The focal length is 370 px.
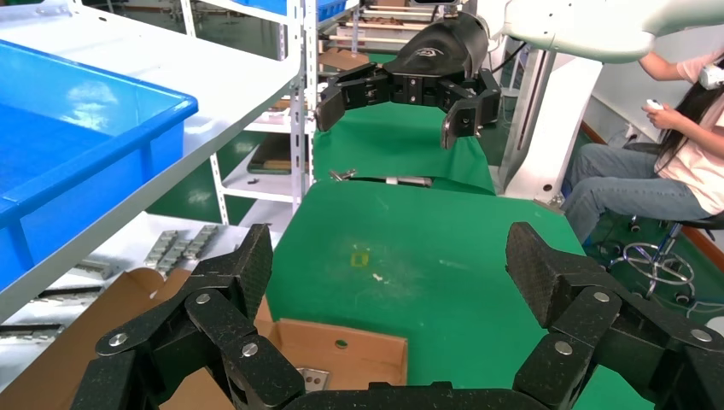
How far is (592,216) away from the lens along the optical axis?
154.2 centimetres

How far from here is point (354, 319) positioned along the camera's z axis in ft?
1.83

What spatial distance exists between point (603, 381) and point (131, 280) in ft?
2.10

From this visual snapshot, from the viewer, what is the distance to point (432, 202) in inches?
33.02

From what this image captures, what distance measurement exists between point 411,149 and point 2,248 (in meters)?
1.31

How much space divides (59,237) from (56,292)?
0.48 meters

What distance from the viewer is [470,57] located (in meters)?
0.34

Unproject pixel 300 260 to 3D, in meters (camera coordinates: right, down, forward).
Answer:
(-0.109, 0.091, 0.657)

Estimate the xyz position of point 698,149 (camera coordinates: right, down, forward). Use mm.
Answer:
(1260, -227, 1381)

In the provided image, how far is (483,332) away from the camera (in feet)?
1.81

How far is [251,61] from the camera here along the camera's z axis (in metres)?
0.66

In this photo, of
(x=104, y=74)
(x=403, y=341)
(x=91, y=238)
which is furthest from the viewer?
(x=403, y=341)

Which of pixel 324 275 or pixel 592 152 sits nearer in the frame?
pixel 324 275

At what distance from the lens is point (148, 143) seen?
1.093ft

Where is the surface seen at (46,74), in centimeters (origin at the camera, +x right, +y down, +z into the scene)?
(-34.3, -14.6, 39.9)

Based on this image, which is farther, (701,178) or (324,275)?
(701,178)

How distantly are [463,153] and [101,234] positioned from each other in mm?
1303

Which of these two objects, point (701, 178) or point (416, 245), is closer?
point (416, 245)

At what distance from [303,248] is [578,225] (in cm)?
137.8

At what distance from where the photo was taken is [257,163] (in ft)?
5.92

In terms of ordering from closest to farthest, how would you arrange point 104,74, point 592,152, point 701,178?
point 104,74
point 701,178
point 592,152

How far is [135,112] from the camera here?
0.40m

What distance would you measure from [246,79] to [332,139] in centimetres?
82.0
